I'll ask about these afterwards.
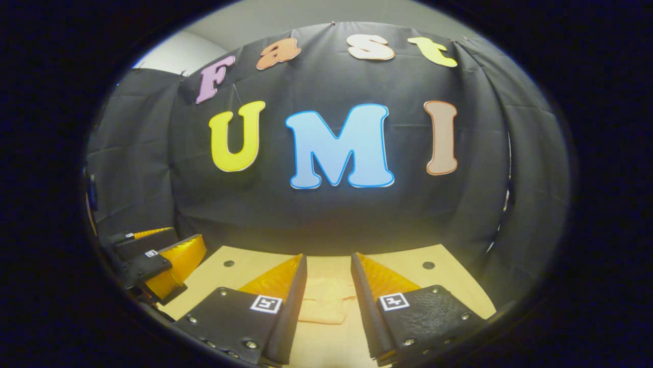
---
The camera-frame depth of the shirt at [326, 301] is 40.3 cm.
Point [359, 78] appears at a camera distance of 54.9 cm.
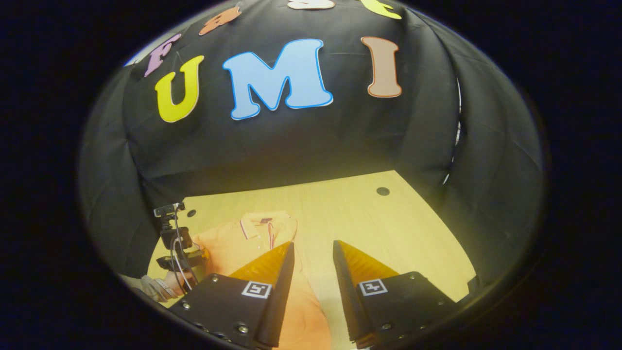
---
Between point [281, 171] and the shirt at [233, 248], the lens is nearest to the shirt at [233, 248].
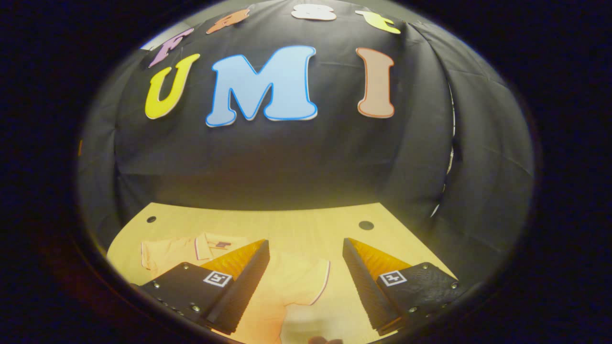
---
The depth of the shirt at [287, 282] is 27.0 cm.
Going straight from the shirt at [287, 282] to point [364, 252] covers 27.5 cm.
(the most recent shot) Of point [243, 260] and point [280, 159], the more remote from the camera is point [280, 159].
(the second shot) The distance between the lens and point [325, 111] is 55.6 cm.
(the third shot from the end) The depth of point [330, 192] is 65.4 cm.
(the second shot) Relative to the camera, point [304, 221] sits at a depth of 51.3 cm.
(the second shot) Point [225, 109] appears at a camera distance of 52.3 cm.
